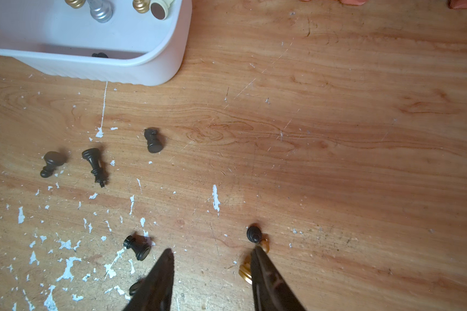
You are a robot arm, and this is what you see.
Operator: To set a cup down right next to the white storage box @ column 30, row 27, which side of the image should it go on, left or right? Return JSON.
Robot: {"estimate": "left"}
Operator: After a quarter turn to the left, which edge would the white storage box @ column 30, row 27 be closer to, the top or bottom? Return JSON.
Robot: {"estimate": "bottom"}
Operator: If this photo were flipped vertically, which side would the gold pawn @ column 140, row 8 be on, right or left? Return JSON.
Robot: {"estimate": "left"}
